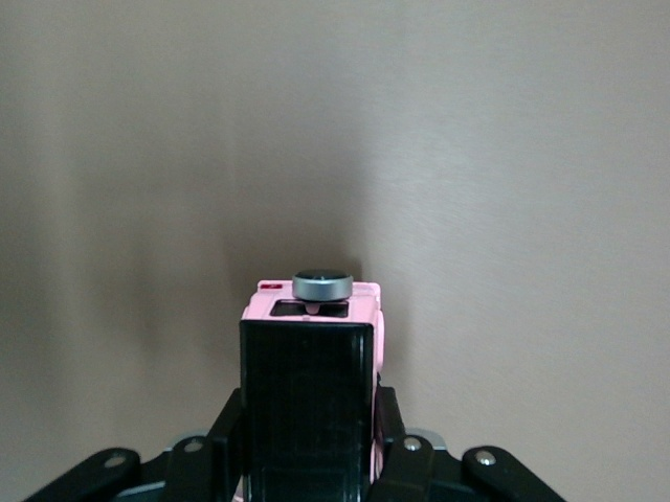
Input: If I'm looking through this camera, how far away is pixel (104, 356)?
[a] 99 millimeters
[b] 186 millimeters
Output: [b]
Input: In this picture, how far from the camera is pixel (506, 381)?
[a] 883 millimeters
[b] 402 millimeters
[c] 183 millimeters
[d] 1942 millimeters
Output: [c]
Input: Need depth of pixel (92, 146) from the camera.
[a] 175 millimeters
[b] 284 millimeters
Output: [a]
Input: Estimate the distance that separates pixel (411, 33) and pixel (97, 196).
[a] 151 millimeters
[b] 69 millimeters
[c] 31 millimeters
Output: [a]
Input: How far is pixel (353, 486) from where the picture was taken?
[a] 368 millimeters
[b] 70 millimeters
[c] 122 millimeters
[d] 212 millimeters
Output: [c]
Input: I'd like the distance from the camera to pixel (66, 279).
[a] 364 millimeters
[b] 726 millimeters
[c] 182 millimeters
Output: [c]
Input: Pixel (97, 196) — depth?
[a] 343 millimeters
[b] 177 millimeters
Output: [b]
